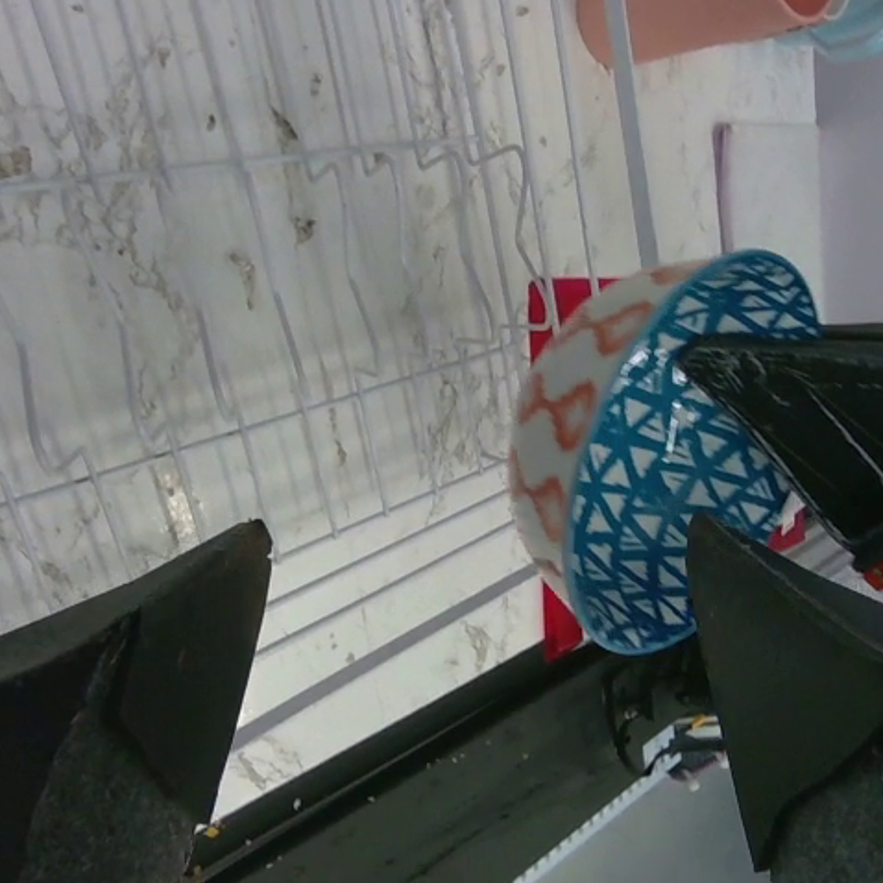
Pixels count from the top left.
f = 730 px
Which side edge, right or left, would the dish rack at [211, 250] leave the frame through if it took the longest horizontal path out? -> right
After spinning the image a half circle, would the small bowl at [667, 457] lie right or left of centre? -> left
